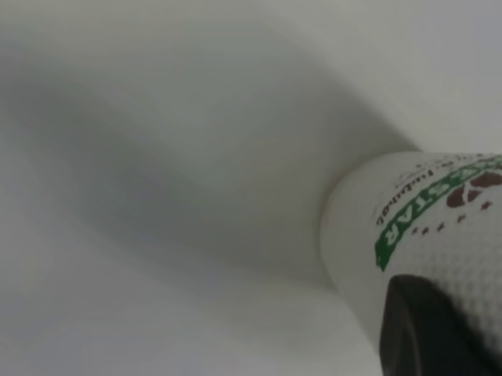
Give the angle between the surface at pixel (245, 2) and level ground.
Roughly 0 deg
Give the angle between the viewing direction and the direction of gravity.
Roughly 17 deg
